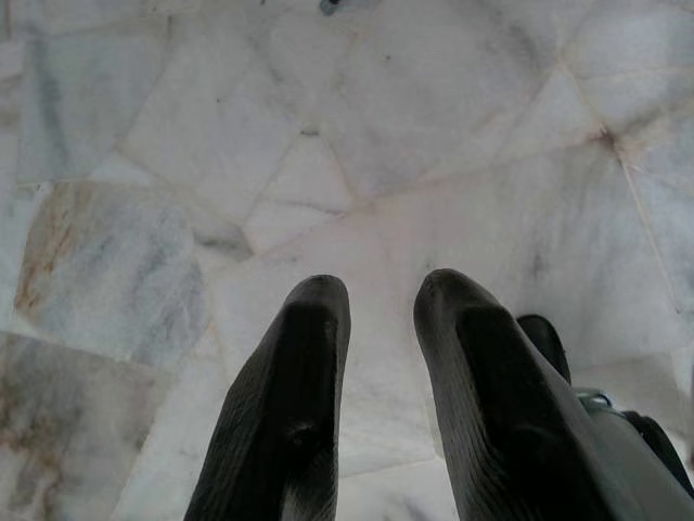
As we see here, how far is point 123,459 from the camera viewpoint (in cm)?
80.9

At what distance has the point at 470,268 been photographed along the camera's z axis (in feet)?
2.210

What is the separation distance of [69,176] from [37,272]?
0.209 metres

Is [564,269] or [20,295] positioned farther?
[20,295]

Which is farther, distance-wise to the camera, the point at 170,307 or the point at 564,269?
the point at 170,307

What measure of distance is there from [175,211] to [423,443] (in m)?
0.598

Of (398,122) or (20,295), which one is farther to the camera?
(20,295)

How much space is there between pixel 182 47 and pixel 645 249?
2.920ft

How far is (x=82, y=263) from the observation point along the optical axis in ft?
2.859

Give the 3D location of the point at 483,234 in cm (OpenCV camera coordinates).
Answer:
(20.2, -3.8, 67.5)

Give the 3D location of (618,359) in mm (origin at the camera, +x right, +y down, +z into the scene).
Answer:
(377, 140, 617)

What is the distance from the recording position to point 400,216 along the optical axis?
2.327 ft

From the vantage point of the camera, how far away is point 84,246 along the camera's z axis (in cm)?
87.5

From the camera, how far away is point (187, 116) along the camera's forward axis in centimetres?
84.8

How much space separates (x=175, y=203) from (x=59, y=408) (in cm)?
46.5

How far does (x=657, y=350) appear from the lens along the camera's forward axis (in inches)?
23.93

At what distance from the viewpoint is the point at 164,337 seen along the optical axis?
80.2cm

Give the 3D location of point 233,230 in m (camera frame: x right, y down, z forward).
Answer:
(-0.210, -0.053, 0.787)

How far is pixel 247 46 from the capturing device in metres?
0.830

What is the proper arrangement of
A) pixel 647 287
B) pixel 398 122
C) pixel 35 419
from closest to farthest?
pixel 647 287 < pixel 398 122 < pixel 35 419

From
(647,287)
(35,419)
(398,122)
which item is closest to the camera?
(647,287)

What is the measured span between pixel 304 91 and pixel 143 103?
345mm

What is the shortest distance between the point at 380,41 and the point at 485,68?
0.186 meters
